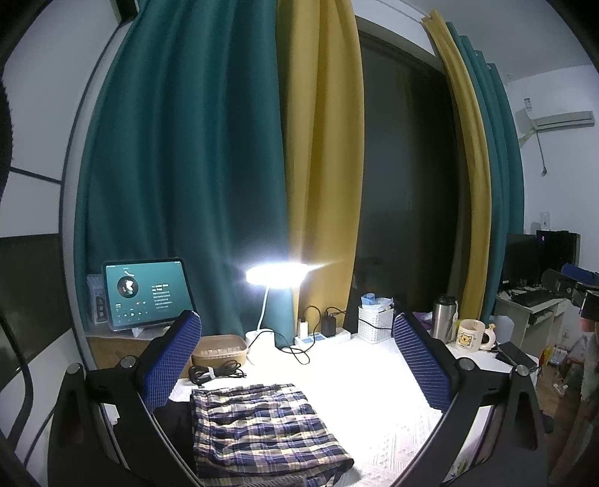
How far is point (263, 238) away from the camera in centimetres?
57.6

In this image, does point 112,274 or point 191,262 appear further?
point 191,262

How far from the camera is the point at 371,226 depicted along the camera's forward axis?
2.517 ft

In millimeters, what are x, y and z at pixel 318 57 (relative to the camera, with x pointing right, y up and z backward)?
(74, 640, -585)

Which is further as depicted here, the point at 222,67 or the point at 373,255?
the point at 373,255

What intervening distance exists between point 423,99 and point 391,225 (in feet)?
2.212

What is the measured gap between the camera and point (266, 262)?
0.581 metres

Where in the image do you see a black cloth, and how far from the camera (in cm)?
(174, 416), 29.3 cm

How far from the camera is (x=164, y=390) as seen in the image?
0.065 meters

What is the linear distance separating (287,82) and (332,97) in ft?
0.486

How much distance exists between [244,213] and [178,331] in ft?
1.700

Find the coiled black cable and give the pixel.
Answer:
[215, 373]

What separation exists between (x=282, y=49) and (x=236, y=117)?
30.9 centimetres

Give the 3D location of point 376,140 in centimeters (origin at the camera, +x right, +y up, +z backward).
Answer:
(28.9, 38.6, -74.1)

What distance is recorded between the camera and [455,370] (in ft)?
0.191

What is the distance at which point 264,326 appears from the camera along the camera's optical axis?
640mm

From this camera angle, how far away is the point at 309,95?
0.564m

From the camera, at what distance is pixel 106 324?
36.6 cm

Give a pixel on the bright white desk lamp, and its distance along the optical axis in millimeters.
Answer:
(277, 274), 509 millimeters

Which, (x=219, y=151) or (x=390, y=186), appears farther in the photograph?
(x=390, y=186)
